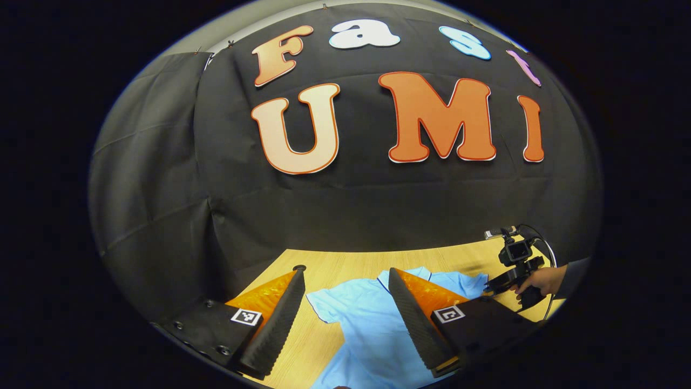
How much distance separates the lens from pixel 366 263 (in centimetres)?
58.5

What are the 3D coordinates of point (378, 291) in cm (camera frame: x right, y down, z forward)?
(9.7, 30.0, 42.7)

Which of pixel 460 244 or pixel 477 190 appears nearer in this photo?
pixel 477 190

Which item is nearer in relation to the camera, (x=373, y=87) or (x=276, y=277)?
(x=373, y=87)

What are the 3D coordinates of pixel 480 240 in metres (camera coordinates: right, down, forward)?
(0.548, 0.186, 0.525)

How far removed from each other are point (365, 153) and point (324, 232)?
0.37 meters

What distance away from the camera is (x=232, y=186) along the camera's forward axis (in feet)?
1.89

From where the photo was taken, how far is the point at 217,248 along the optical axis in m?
0.57

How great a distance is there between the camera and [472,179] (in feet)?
1.44

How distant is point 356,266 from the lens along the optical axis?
0.58 meters

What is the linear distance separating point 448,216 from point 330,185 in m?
0.43

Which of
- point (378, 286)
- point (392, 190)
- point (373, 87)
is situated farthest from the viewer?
point (392, 190)

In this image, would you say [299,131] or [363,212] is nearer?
[299,131]

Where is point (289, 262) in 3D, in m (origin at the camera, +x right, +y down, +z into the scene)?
(-0.228, 0.291, 0.643)

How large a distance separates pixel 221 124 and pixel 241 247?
0.60m

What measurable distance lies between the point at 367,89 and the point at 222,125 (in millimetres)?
551

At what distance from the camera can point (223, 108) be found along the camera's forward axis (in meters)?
0.47

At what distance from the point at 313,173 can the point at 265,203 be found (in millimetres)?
260

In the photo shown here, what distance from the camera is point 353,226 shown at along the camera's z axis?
61.3 centimetres

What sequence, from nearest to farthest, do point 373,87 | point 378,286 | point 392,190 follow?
1. point 373,87
2. point 378,286
3. point 392,190

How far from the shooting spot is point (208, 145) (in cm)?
48.7

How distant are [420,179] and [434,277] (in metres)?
0.35

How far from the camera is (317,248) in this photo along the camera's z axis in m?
0.70
